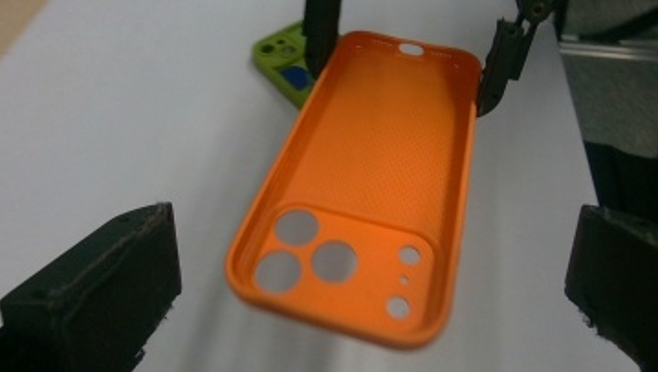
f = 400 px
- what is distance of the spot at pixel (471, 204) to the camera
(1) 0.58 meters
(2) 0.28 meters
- 2
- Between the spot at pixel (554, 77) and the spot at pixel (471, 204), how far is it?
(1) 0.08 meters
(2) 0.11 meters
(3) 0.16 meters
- 3
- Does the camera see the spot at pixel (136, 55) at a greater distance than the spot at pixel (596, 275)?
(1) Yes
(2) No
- 1
